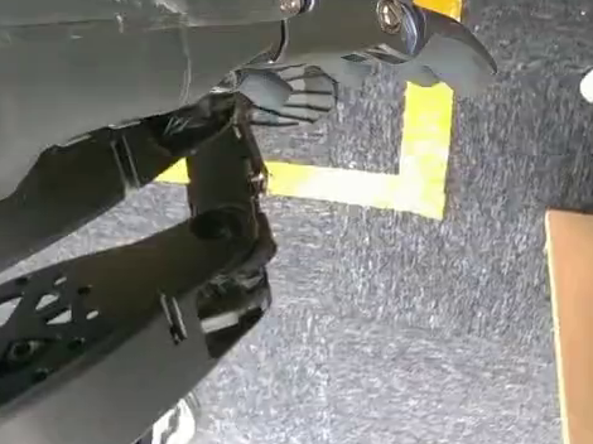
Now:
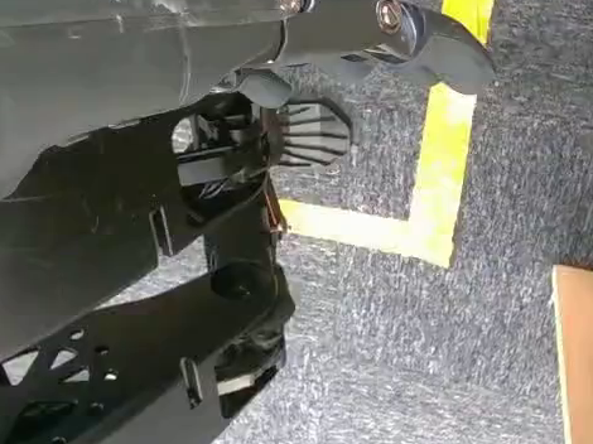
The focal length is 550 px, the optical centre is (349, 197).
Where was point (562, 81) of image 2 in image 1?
[542, 20]
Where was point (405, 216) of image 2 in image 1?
[395, 170]
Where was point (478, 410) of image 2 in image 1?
[482, 362]
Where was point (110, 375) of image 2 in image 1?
[92, 312]
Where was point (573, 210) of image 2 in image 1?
[562, 152]
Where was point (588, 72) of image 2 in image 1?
[568, 9]
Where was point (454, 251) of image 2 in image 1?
[447, 202]
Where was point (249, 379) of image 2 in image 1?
[233, 317]
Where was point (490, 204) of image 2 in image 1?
[479, 152]
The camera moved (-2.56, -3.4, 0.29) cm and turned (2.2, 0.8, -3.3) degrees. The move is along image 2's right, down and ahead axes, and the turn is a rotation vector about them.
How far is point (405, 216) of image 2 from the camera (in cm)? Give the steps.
Same point in image 1: (395, 170)
Lens distortion: small
Corrected for the turn = (395, 170) rotated by (-2.2, -0.8, 3.3) degrees = (388, 194)
Disparity in y = 194 − 216 = -22 px
Pixels from centre = 194 − 197 = -3 px
Depth = (focal length × move down − pixels from centre × move ahead) / disparity = (550 × (-3.4) − (-3) × 0.29) / (-22) = (-1870 − (-0.87)) / (-22) = -1869.13 / (-22) = 85.0 cm
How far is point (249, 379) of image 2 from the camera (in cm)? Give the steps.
Same point in image 1: (233, 317)
Lens distortion: small
Corrected for the turn = (233, 317) rotated by (-2.2, -0.8, 3.3) degrees = (216, 333)
Disparity in y = 333 − 379 = -46 px
Pixels from centre = 333 − 197 = 136 px
Depth = (focal length × move down − pixels from centre × move ahead) / disparity = (550 × (-3.4) − 136 × 0.29) / (-46) = (-1870 − 39.44) / (-46) = -1909.44 / (-46) = 41.5 cm
